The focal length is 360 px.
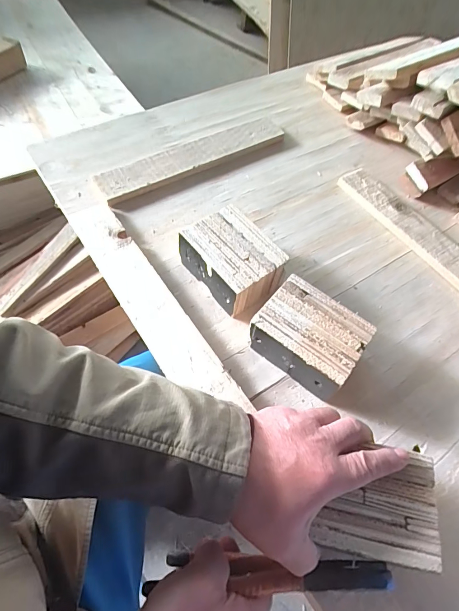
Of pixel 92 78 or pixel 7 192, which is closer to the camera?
pixel 7 192

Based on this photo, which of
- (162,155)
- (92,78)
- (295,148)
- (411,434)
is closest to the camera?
(411,434)

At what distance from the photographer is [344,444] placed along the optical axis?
30.7cm

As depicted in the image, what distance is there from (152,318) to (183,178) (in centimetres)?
30.5

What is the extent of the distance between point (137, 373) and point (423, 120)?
2.050 ft

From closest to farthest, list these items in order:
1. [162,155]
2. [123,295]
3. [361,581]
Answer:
1. [361,581]
2. [123,295]
3. [162,155]

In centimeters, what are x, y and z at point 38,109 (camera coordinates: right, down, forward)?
(-80.1, -82.4, 151.9)

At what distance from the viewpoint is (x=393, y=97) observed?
2.181ft

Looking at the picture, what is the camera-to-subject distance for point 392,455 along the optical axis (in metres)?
0.312

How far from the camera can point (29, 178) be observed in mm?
1203

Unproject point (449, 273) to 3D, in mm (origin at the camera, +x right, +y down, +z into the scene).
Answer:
(337, -49, 554)

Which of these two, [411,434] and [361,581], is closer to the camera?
[361,581]

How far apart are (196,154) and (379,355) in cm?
46.8

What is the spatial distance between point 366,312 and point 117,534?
419 mm

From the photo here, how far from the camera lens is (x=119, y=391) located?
276 mm

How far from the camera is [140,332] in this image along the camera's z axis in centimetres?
45.2

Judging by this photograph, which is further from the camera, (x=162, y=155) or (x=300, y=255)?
(x=162, y=155)

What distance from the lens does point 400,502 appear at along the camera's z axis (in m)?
0.310

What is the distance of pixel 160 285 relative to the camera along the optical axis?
1.567 ft

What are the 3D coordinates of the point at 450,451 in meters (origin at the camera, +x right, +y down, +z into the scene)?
(0.252, 0.167, 0.414)

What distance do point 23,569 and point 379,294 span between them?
1.626 ft

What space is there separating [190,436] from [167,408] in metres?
0.028

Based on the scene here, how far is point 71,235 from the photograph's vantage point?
1123 mm
